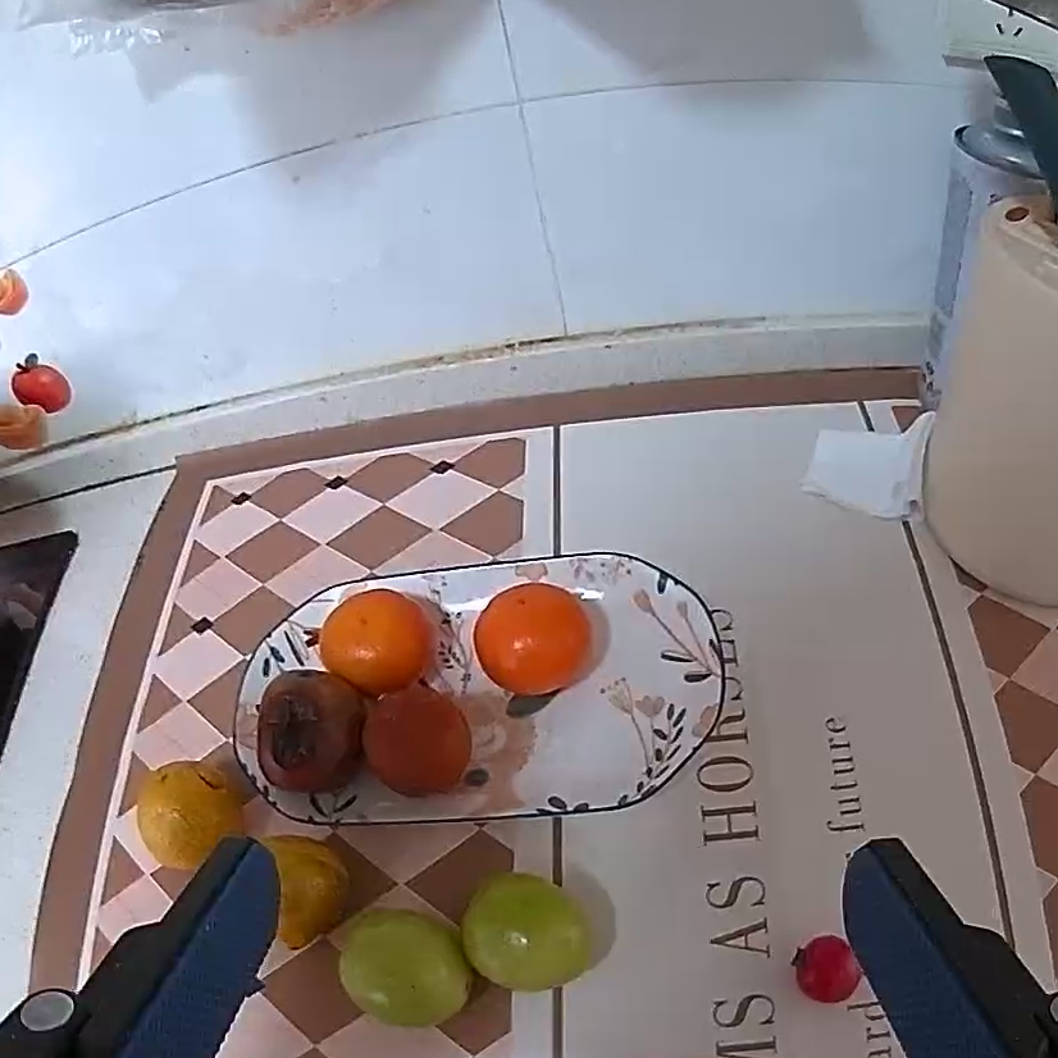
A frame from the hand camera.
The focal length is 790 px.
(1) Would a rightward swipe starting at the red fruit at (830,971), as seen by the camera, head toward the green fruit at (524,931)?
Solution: no
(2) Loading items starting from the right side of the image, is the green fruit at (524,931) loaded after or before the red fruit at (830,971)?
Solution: after
